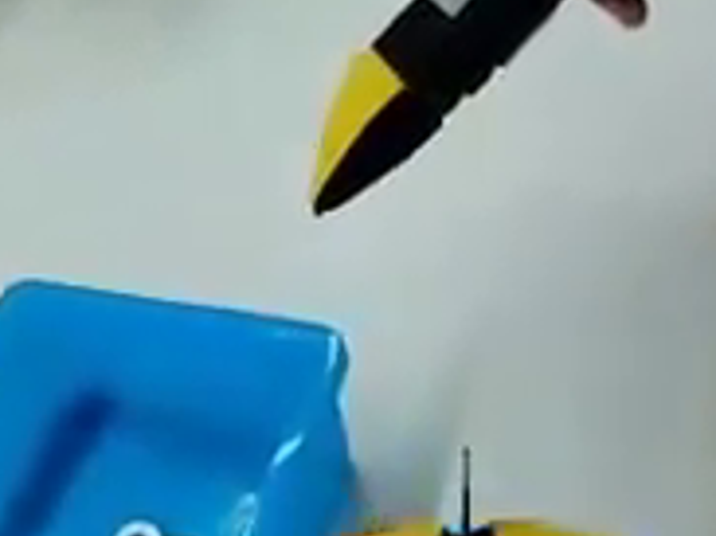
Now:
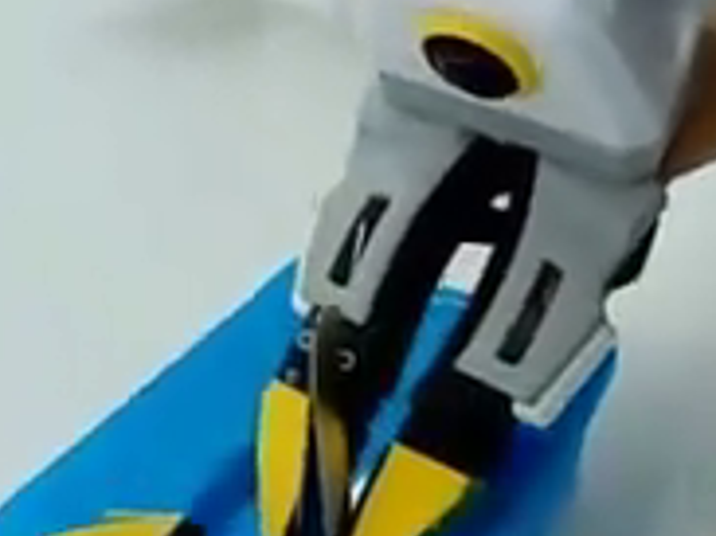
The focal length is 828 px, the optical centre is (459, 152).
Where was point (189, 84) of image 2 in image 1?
out of view
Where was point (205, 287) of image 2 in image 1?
out of view
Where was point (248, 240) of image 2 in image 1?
out of view
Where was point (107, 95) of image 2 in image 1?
out of view
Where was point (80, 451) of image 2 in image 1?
out of view
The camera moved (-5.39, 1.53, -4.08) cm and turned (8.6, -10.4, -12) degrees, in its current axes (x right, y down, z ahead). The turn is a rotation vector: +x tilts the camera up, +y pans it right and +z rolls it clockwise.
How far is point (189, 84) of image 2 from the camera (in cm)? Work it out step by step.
Match in image 1: out of view, so can't triangulate
Depth by eye ≈ 59.6 cm
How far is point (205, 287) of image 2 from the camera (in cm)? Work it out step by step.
Match in image 1: out of view, so can't triangulate
Depth by eye ≈ 36.8 cm
